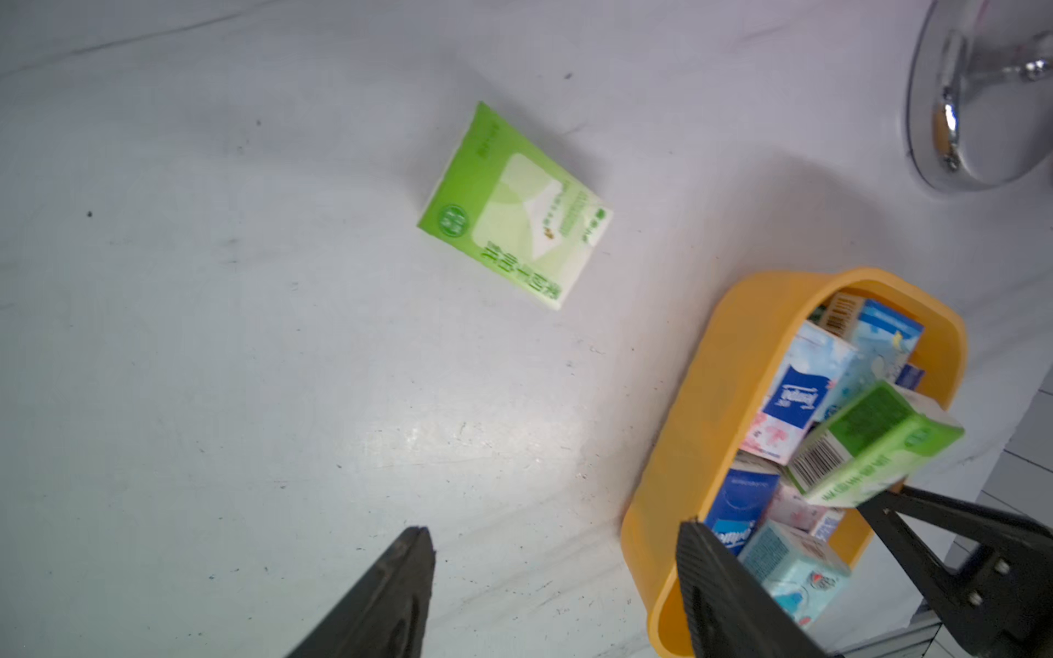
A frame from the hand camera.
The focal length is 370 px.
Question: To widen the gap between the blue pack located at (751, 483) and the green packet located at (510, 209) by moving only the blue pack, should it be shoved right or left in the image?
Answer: right

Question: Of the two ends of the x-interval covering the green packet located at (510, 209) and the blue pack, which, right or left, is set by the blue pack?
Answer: right

